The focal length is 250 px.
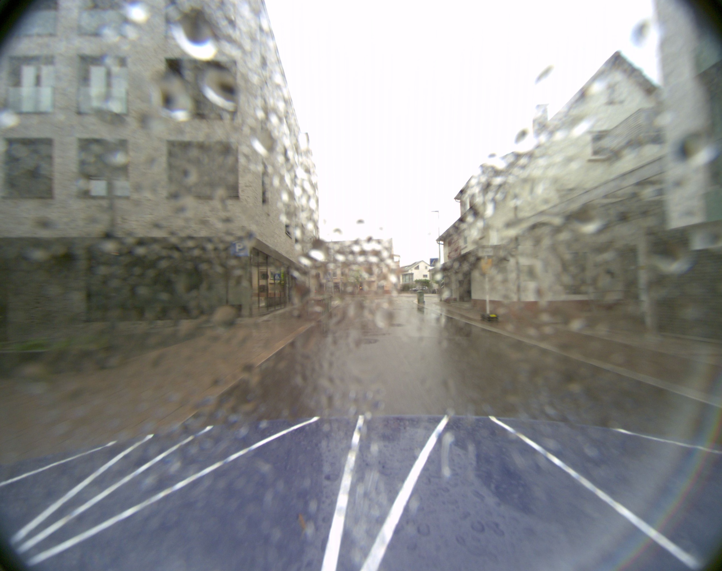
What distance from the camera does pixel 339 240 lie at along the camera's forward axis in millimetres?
60761

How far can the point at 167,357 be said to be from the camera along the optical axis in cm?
629

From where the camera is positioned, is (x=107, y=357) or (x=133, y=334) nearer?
(x=107, y=357)

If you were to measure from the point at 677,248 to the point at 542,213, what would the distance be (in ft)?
13.1

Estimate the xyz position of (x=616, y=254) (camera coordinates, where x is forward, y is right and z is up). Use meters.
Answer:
(10.23, 10.24, 1.37)

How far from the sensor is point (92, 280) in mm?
12177

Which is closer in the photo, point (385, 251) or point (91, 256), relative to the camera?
point (91, 256)

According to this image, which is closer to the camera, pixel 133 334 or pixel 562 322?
pixel 562 322

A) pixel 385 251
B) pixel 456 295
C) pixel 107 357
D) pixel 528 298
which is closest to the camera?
pixel 107 357

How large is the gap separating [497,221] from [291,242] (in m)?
12.7

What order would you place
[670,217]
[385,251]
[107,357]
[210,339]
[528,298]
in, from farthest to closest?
[385,251] → [528,298] → [210,339] → [670,217] → [107,357]

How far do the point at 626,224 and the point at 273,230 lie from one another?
14.9 m

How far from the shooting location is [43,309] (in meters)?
11.6

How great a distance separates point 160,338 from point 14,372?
16.6ft

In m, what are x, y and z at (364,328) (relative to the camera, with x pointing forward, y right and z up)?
(9.95, 0.07, -1.58)

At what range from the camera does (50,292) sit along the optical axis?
11.7m

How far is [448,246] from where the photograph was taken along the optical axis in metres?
21.0

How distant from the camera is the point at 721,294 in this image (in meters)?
7.09

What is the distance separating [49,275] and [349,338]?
1456cm

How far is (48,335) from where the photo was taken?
11.6 meters

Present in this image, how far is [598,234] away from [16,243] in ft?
77.7

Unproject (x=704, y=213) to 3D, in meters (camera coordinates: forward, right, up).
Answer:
(4.80, 6.48, 1.42)

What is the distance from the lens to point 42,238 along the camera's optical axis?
974 cm
